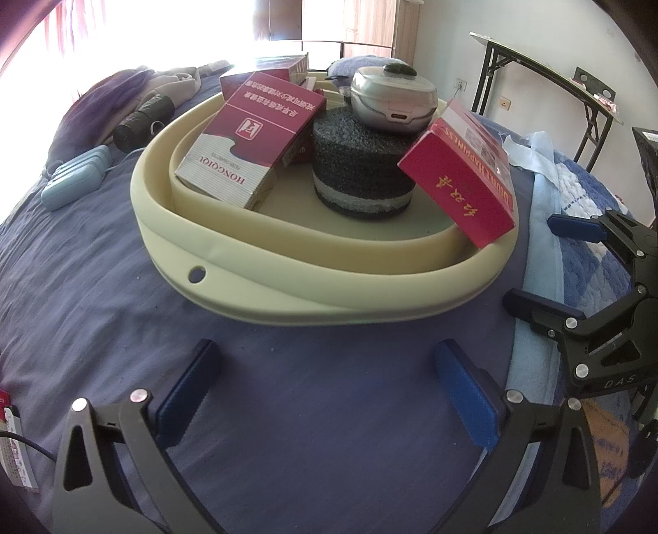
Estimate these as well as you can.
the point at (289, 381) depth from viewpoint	10.2 cm.
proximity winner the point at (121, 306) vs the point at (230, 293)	The point at (230, 293).
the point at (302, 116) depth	12.7 cm.
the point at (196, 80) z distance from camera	32.7 cm.
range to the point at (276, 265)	8.5 cm.
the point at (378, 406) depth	9.7 cm.
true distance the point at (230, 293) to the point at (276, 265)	2.0 cm.
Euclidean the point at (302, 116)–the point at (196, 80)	41.0 cm.
